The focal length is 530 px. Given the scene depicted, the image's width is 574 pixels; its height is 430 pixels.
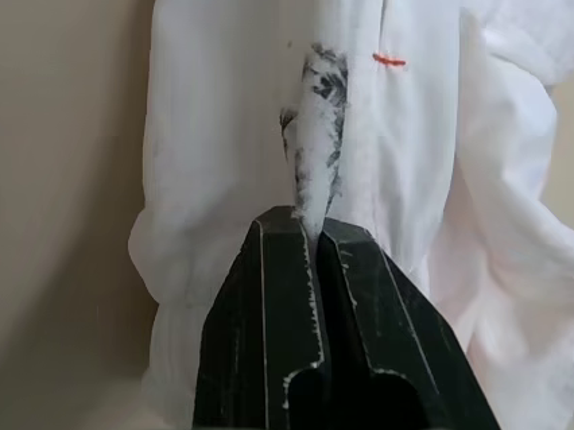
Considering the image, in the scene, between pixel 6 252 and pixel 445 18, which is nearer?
pixel 6 252

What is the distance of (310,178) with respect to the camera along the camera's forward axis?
8.0 cm

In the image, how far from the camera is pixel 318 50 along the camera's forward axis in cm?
8.0

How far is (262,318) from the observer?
0.064m

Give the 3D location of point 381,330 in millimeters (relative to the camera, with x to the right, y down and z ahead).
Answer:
(11, 14, 64)

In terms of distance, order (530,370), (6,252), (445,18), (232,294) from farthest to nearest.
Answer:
(530,370)
(445,18)
(6,252)
(232,294)

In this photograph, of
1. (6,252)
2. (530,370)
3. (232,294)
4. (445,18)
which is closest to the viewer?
(232,294)

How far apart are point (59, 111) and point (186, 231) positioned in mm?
31

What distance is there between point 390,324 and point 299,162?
0.090 ft

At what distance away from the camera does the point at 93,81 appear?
0.319ft

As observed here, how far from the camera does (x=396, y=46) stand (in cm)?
12.2

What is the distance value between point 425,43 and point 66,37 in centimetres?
8.1

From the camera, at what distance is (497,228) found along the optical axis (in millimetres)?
183

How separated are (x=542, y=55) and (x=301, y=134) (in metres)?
0.171

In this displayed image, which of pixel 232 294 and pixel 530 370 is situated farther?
pixel 530 370

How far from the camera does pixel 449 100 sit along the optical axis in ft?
0.440

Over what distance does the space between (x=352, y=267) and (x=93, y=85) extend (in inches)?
2.36

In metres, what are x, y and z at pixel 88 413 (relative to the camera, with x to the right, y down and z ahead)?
(-0.040, 0.040, 0.107)

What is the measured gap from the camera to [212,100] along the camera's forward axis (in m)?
0.095

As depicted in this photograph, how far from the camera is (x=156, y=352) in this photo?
0.338 feet

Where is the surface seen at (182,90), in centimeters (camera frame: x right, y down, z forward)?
(-1.9, -2.2, 9.6)

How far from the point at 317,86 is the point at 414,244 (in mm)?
63
